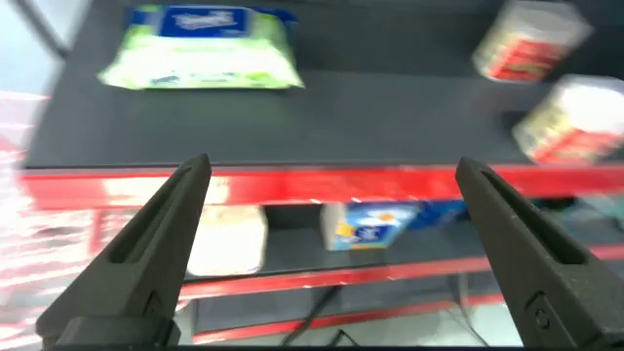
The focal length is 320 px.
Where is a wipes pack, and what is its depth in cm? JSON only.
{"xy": [200, 48], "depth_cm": 33.2}
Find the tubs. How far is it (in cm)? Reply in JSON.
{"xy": [575, 123], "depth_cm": 33.6}
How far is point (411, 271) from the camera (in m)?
0.758
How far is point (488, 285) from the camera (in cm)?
113.0
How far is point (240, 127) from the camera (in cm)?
35.1
